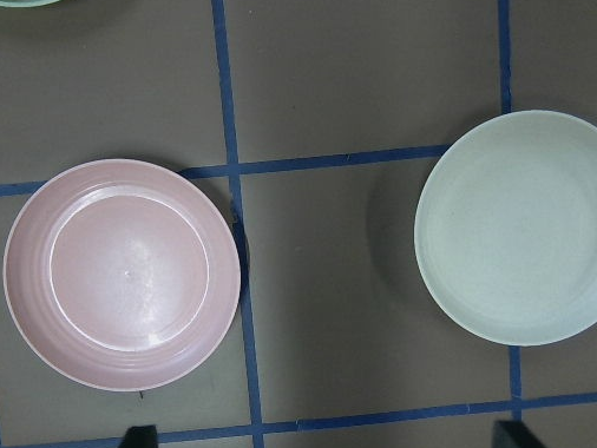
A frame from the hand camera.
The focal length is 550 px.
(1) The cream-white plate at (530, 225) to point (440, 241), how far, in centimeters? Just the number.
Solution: 8.2
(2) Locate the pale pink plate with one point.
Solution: (122, 274)
